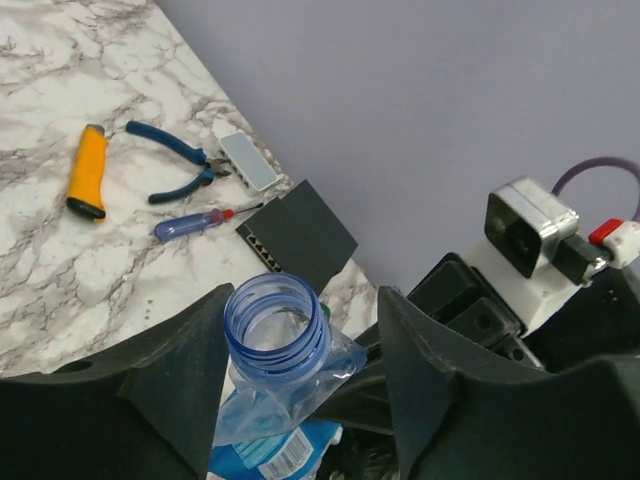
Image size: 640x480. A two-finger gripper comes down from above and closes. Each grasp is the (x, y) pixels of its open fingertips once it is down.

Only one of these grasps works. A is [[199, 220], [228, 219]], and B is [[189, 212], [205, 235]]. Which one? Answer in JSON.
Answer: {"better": "B", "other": "too_narrow"}

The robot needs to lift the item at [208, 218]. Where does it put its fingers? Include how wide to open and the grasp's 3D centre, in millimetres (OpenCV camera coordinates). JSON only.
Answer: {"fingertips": [[191, 210], [205, 236]], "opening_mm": 40, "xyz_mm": [-167, -28, 524]}

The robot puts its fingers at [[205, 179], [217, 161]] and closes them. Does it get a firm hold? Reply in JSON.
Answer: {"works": false, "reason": "too_narrow"}

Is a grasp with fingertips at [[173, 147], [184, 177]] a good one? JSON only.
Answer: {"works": false, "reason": "too_narrow"}

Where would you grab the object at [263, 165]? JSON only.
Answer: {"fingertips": [[207, 152], [219, 188]]}

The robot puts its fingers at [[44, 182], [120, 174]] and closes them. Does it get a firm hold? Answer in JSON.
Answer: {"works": true}

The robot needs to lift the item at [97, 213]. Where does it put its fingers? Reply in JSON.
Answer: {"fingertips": [[61, 163], [110, 177]]}

